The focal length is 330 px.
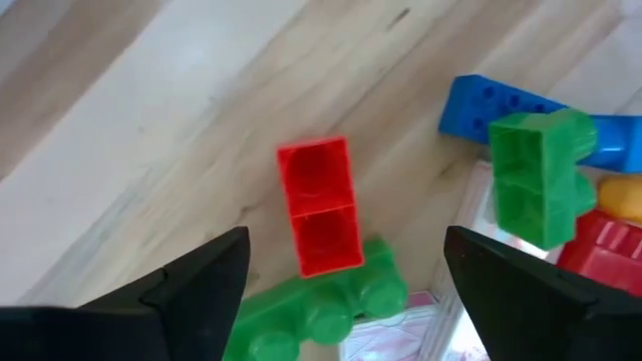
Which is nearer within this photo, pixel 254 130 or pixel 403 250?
pixel 254 130

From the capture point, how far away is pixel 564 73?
19.2cm

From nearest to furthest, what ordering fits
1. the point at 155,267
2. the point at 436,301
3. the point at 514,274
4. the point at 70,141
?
the point at 514,274, the point at 70,141, the point at 155,267, the point at 436,301

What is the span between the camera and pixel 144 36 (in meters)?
0.15

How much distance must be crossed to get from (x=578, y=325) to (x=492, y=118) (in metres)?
0.13

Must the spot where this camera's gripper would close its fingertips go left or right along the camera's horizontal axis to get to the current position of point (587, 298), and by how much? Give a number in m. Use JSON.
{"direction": "right", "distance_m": 0.039}

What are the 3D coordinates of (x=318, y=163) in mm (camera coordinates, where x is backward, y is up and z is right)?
(-154, 9, -2)

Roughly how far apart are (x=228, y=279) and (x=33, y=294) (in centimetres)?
16.1

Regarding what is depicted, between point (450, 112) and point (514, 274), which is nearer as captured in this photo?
point (514, 274)

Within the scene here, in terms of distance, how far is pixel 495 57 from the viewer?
183 millimetres

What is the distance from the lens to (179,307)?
6.3cm

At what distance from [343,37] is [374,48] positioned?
0.02 meters

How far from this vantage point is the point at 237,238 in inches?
3.67

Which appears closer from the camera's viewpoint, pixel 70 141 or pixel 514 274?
pixel 514 274

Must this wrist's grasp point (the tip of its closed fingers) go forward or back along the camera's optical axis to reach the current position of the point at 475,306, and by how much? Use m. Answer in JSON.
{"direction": "back", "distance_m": 0.020}

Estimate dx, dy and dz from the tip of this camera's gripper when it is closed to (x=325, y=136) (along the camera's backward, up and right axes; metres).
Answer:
(-0.069, 0.045, -0.009)

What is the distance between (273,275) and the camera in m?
0.19

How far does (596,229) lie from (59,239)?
1.007 feet

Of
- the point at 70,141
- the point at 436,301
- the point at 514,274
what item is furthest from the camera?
the point at 436,301

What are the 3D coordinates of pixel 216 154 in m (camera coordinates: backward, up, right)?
(-0.172, 0.015, -0.056)

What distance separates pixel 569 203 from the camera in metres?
0.15

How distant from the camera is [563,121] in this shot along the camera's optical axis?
0.14 m

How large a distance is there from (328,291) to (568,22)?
0.20 metres

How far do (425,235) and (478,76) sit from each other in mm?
97

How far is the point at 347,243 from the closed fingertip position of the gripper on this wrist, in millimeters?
53

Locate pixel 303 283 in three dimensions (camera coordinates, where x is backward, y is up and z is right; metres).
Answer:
(-0.184, -0.056, -0.011)

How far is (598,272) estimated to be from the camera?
0.645ft
